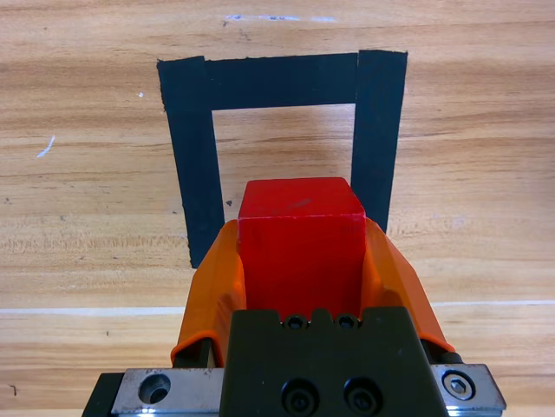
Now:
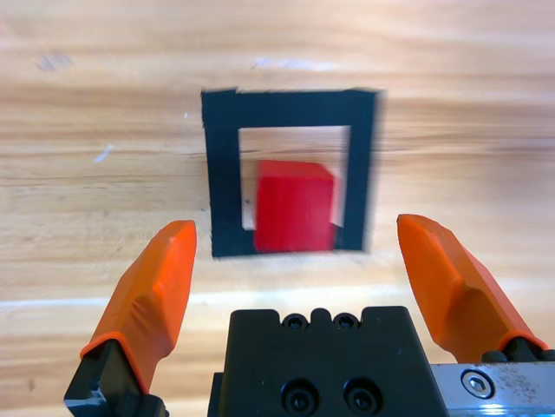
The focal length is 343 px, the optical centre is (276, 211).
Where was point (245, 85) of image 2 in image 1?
[217, 50]
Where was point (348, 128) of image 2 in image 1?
[355, 106]
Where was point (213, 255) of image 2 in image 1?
[193, 264]
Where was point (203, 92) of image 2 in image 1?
[160, 63]
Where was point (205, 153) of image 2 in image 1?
[171, 144]
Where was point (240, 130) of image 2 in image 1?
[214, 113]
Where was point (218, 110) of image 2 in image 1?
[183, 88]
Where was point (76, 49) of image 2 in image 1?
out of view
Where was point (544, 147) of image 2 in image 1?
out of view
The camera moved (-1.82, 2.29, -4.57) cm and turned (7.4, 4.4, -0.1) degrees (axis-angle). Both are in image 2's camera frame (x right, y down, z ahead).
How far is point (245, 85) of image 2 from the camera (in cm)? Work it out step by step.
Same point in image 1: (217, 50)
Lens distortion: small
Without the rotation = (217, 50) rotated by (-7.4, -4.4, 0.1) degrees = (193, 99)
Parallax in x = 193 - 245 = -52 px
Pixels from centre = 193 - 276 = -83 px
Depth = (focal length × move right - pixels from centre × move ahead) / parallax = (343 × (-1.82) - (-83) × (-4.57)) / (-52) = (-624.26 - 379.31) / (-52) = -1003.57 / (-52) = 19.3 cm
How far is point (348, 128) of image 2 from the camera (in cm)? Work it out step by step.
Same point in image 1: (355, 106)
Lens distortion: small
Without the rotation = (355, 106) rotated by (-7.4, -4.4, 0.1) degrees = (326, 154)
Parallax in y = 154 - 128 = 26 px
Pixels from centre = 154 - 211 = -57 px
Depth = (focal length × move down - pixels from centre × move ahead) / parallax = (343 × 2.29 - (-57) × (-4.57)) / 26 = (785.47 - 260.49) / 26 = 524.98 / 26 = 20.2 cm
